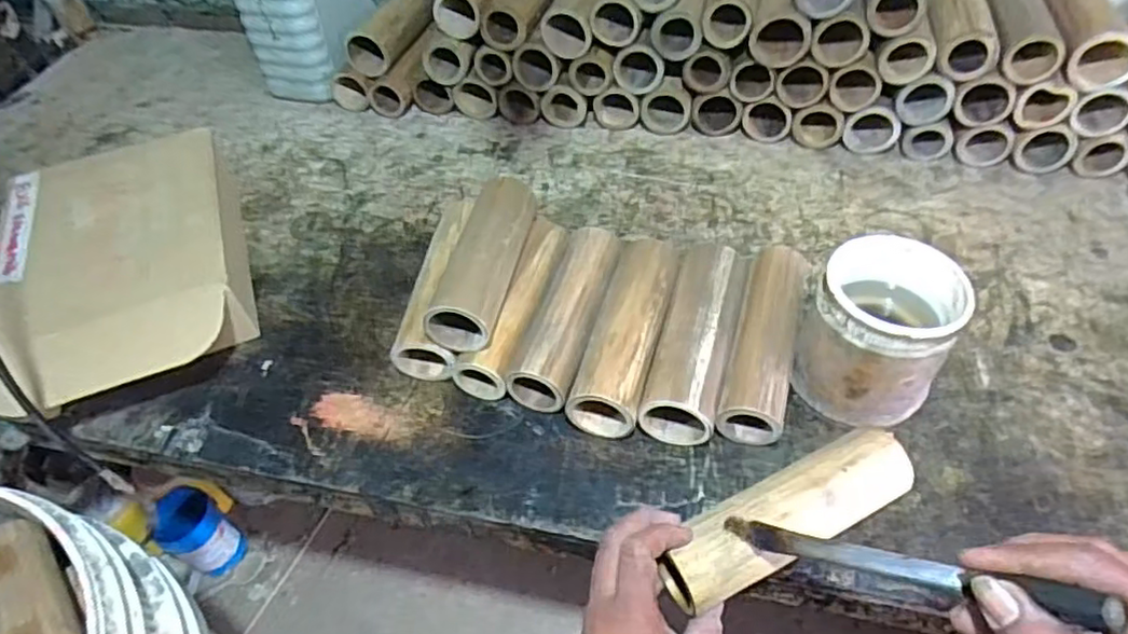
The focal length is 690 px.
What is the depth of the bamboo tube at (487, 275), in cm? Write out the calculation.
Endpoints: (512, 177), (449, 350)
Real size ≈ 16.0 cm
Size in pixels = √((512 − 449)² + (350 − 177)²) = 184 px
Distance from the camera = focal length × real size / size in pixels = 690 × 16.0 / 184 = 60.0 cm
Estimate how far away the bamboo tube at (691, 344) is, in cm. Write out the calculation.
Endpoints: (713, 243), (672, 444)
Real size ≈ 17.0 cm
Size in pixels = √((713 − 672)² + (444 − 243)²) = 205 px
Distance from the camera = focal length × real size / size in pixels = 690 × 17.0 / 205 = 57.2 cm
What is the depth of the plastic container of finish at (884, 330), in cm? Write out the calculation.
Endpoints: (925, 243), (827, 418)
Real size ≈ 15.1 cm
Size in pixels = √((925 − 827)² + (418 − 243)²) = 201 px
Distance from the camera = focal length × real size / size in pixels = 690 × 15.1 / 201 = 51.8 cm
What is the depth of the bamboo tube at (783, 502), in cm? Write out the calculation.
Endpoints: (665, 586), (905, 450)
Real size ≈ 18.4 cm
Size in pixels = √((905 − 665)² + (586 − 450)²) = 276 px
Distance from the camera = focal length × real size / size in pixels = 690 × 18.4 / 276 = 46.0 cm
